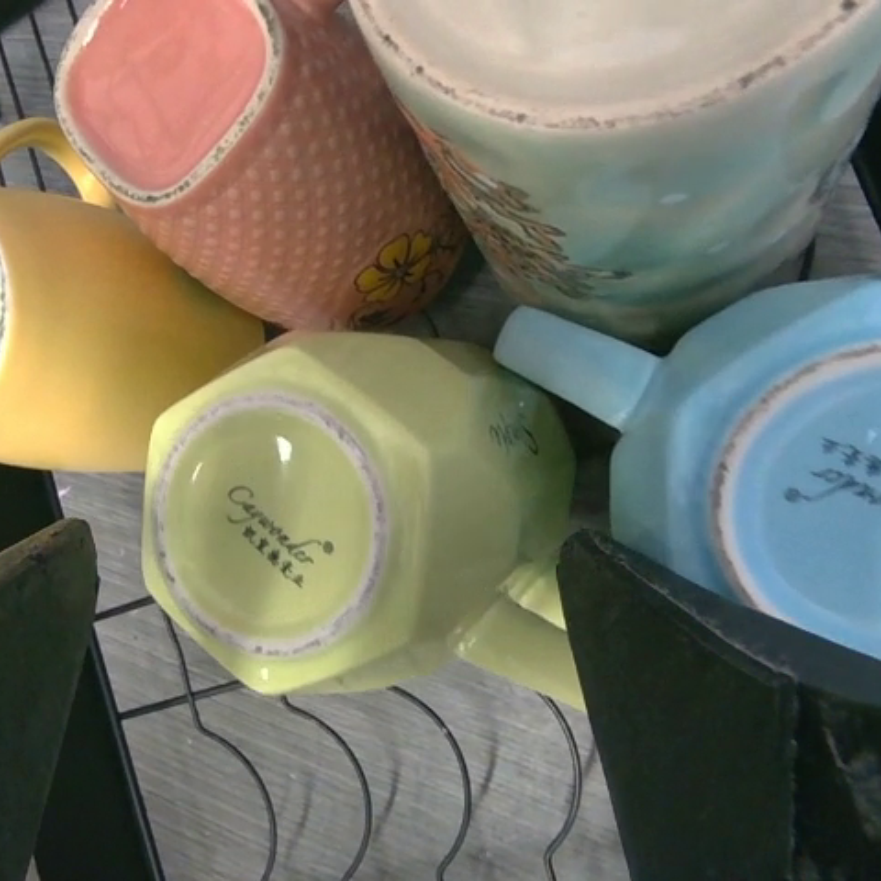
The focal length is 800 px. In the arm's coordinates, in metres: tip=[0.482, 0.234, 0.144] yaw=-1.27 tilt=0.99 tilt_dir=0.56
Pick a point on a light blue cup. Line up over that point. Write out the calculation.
Light blue cup: pixel (872, 457)
Where the gripper would land: (324, 546)
Error right in the image ≈ 0.086 m
Error up in the image ≈ 0.014 m
Image right, in the arm's axes = (cos(yaw), sin(yaw)) = (cos(-1.27), sin(-1.27)) = (0.296, -0.955)
Image up, in the arm's axes = (-sin(yaw), cos(yaw)) = (0.955, 0.296)
Move = error right × image right + error up × image up = 0.086 × (0.296, -0.955) + 0.014 × (0.955, 0.296) = (0.039, -0.078) m
Goal = tip + move = (0.482, 0.234) + (0.039, -0.078) = (0.521, 0.156) m
Length of the move = √(0.039² + (-0.078)²) = 0.087 m
Lined up to begin with (within 0.02 m)? 0.087 ≥ 0.02, so no
